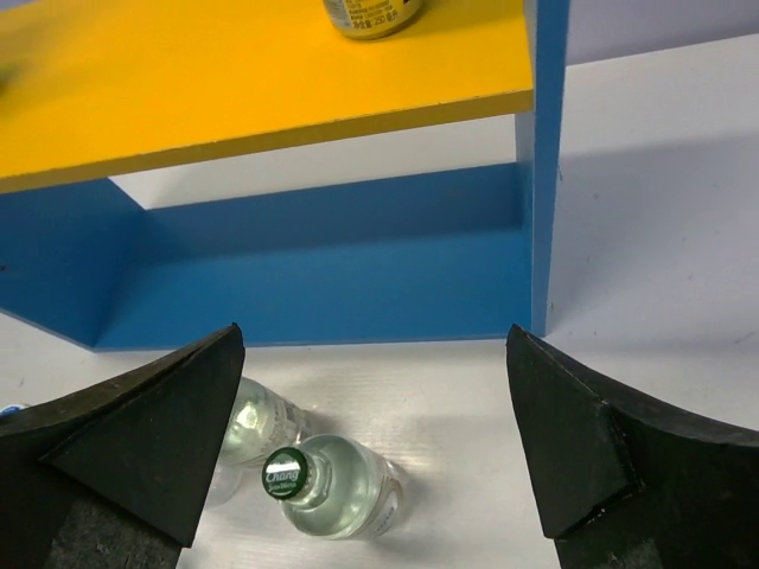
**Tell me which way, left or right, the TCP should go for the green cap.**
Left

**Relative to the hand, does the yellow board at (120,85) fall on the left or right?**
Left

**Tool tip moves 10cm along its heading. Still short of the yellow board afterwards?**
Yes

**For this image, determine the depth of the green cap.**
Approx. 25.0cm

